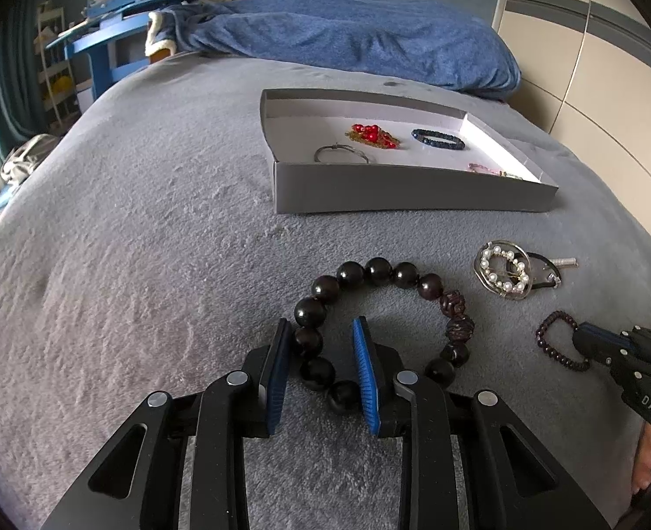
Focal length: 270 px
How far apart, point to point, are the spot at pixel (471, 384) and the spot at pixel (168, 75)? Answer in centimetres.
Around 71.4cm
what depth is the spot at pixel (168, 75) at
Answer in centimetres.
Around 41.8cm
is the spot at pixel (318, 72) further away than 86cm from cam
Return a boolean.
False
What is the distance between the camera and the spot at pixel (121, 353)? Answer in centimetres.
Around 9.4cm
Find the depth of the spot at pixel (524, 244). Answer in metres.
Around 0.181m
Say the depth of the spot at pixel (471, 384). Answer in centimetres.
Around 10.4cm
